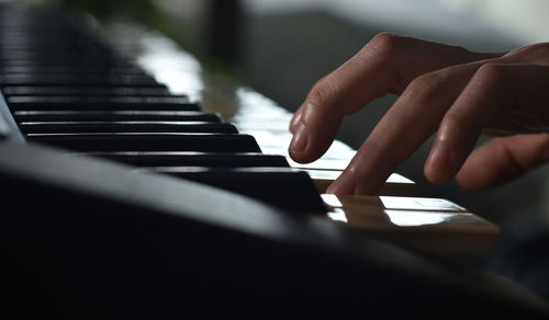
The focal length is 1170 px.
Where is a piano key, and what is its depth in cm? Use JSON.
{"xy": [149, 141], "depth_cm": 43.9}
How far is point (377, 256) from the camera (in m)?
0.30
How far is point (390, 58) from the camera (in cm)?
46.5
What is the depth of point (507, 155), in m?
0.61
